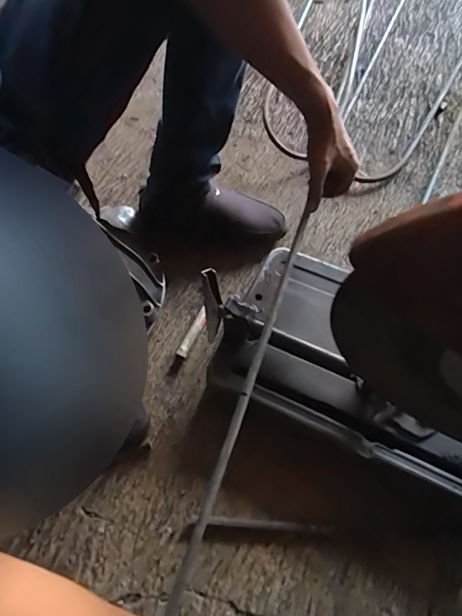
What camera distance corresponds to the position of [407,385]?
38.2 cm

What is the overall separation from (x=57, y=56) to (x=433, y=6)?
1006mm

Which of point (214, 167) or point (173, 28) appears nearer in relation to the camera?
point (173, 28)

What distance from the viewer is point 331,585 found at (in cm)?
52.9

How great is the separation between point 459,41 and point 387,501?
3.454ft

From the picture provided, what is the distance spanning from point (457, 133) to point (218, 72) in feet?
1.96

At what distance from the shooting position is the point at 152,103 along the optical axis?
38.96 inches

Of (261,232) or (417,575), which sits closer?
(417,575)

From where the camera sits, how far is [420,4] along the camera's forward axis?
43.39 inches

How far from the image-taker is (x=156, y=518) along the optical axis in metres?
0.57

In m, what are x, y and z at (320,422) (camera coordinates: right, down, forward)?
(0.120, 0.153, 0.555)

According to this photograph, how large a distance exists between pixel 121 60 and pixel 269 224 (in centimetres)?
34.1

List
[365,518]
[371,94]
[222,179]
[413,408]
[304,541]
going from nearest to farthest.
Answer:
1. [413,408]
2. [304,541]
3. [365,518]
4. [222,179]
5. [371,94]

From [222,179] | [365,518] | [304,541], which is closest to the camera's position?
[304,541]

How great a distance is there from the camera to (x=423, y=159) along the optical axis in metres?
0.85

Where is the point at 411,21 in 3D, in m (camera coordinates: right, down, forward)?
(0.463, -0.738, 1.066)

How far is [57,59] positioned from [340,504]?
80.4 centimetres

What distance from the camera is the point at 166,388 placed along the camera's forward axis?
65.5 cm

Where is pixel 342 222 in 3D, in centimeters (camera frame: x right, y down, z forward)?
(21.4, -16.3, 79.4)

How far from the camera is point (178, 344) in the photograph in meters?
0.69

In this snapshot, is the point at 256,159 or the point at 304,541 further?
the point at 256,159

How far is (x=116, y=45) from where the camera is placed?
0.60 metres

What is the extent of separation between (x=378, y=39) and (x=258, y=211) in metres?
0.66
